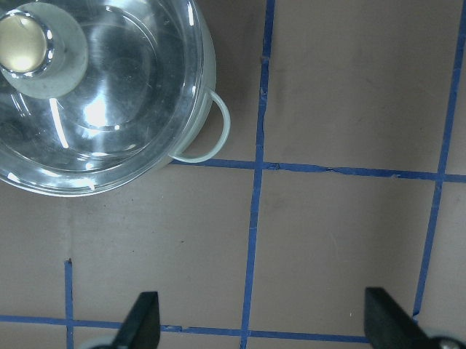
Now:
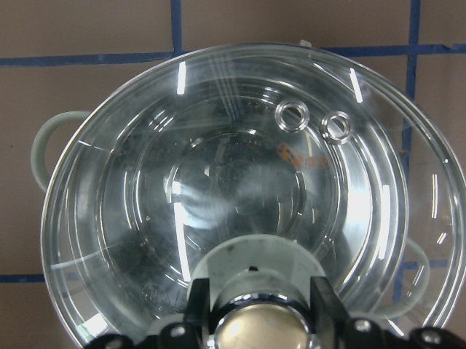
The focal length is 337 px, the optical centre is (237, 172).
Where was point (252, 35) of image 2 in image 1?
out of view
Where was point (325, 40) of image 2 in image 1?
out of view
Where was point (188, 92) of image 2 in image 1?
out of view
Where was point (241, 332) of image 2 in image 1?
out of view
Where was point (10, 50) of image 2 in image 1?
out of view
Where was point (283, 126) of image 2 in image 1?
out of view
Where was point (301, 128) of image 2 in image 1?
out of view
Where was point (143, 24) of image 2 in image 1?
out of view
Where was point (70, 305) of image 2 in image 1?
out of view
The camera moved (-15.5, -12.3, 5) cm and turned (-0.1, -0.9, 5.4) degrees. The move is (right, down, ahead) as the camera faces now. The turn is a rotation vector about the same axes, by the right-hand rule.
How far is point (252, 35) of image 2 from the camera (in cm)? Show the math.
Same point in image 1: out of view, so can't triangulate
Estimated depth: about 34.4 cm
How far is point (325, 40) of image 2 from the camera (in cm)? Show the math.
Same point in image 1: out of view, so can't triangulate
Estimated depth: about 34.5 cm
